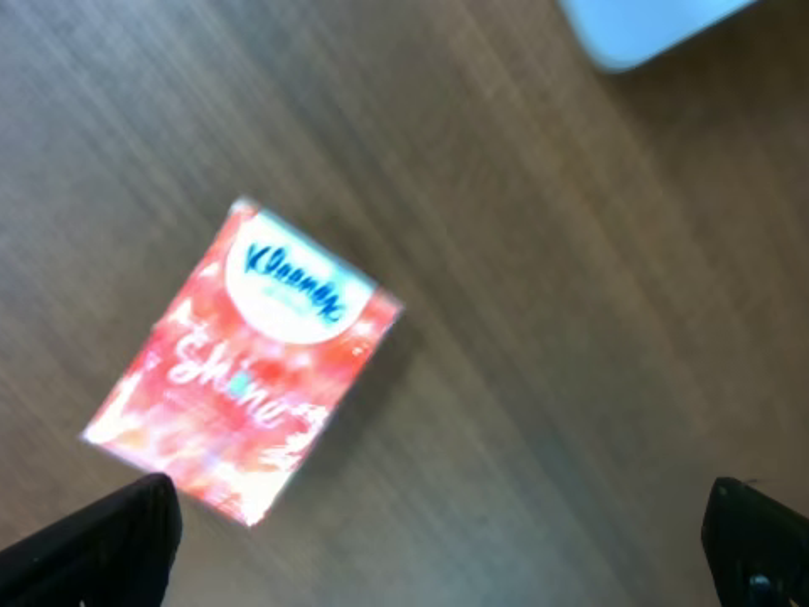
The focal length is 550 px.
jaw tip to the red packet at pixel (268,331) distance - 71 millimetres
